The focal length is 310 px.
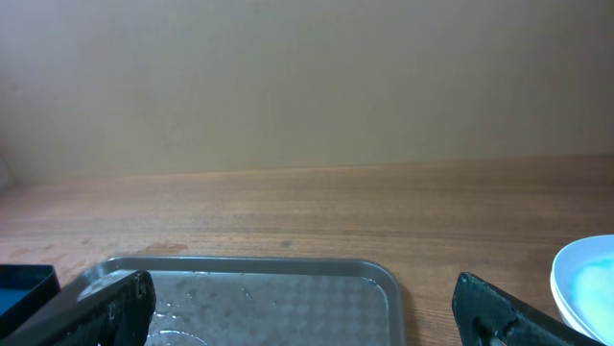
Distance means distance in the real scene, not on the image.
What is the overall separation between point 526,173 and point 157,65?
70.1 centimetres

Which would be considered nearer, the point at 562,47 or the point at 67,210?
the point at 562,47

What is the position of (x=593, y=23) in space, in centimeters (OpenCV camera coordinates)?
(41.8, -21.4, 44.7)

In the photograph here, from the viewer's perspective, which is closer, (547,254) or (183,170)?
(547,254)

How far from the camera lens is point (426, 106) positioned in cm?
54.7

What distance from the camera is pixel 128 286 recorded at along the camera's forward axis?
0.08 m

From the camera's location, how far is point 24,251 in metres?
0.52

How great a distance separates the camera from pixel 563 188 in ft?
1.47

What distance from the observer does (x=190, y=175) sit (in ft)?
2.33

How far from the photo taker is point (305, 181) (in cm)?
59.5

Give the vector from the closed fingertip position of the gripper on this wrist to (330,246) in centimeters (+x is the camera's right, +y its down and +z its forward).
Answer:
(3.5, 6.3, 31.5)

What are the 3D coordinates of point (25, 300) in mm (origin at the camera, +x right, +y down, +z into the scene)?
(-309, 142, 342)

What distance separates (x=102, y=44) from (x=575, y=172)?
2.913ft

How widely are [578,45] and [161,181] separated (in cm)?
80.3

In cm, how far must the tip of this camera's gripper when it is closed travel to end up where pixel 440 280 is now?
28.9

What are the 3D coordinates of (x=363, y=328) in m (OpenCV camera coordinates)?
(0.055, 0.146, 0.290)

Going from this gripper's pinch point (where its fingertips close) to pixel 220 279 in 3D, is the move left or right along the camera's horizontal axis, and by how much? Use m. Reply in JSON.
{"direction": "left", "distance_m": 0.102}

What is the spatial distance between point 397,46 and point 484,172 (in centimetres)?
25.8

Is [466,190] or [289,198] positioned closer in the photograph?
[466,190]

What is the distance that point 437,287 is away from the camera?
0.32 m

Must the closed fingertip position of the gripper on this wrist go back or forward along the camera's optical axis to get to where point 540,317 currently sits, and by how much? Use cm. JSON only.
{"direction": "back", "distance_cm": 2.9}

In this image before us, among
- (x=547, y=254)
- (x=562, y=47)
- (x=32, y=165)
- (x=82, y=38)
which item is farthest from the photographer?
(x=32, y=165)

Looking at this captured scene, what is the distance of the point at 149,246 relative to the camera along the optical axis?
47.0 cm

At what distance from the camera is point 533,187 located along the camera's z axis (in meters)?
0.46

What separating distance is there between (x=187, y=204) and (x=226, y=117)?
19.1cm

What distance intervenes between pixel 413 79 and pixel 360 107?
0.10 m

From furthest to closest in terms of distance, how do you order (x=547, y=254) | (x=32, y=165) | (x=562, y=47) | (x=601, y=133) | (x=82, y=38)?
1. (x=32, y=165)
2. (x=82, y=38)
3. (x=601, y=133)
4. (x=562, y=47)
5. (x=547, y=254)
